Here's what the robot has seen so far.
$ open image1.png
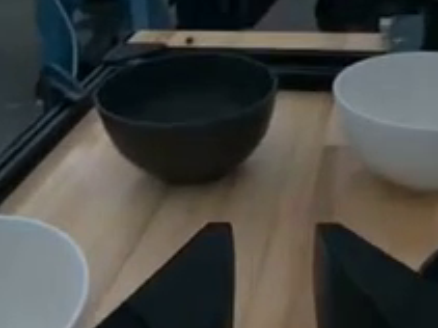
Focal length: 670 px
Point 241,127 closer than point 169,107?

yes

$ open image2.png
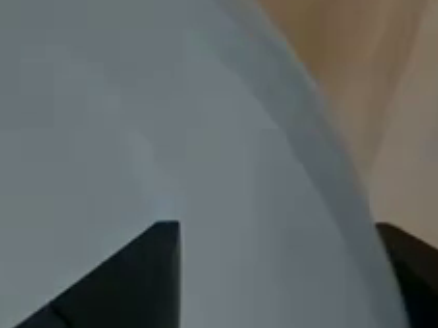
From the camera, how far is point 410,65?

14.4 cm

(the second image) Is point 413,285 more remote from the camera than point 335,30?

no

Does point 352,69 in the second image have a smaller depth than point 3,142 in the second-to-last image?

yes

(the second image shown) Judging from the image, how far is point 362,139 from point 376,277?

6.0 cm

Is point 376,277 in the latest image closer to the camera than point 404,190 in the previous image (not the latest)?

yes

